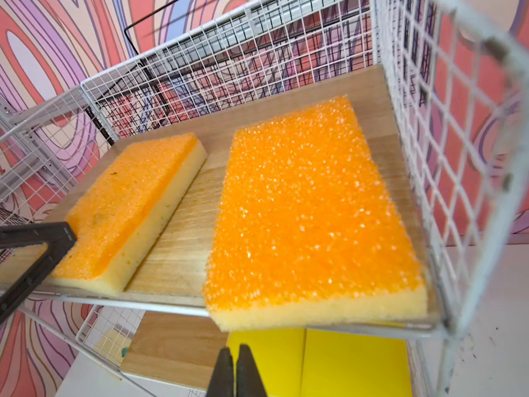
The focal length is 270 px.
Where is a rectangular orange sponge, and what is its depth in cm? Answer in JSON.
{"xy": [311, 259], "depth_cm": 9.1}
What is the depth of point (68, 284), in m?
0.149
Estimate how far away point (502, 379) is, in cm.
36.3
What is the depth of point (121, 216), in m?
0.159
